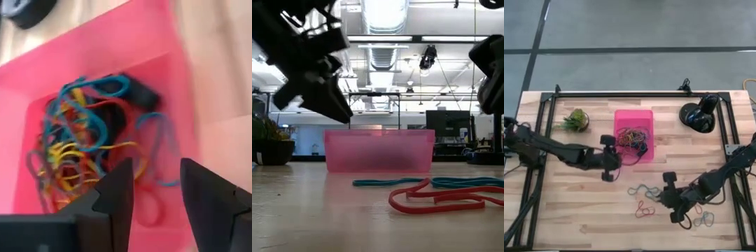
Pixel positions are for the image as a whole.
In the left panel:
### The bin seen at column 16, row 91: left or right of the hand?
Left, judging by the image.

